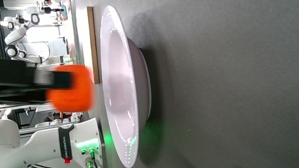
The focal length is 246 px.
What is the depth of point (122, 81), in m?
0.387
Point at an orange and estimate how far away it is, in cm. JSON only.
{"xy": [74, 87], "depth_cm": 29.3}
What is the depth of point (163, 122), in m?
0.275
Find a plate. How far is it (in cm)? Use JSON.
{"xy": [128, 96], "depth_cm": 37.2}
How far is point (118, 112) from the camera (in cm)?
39.9
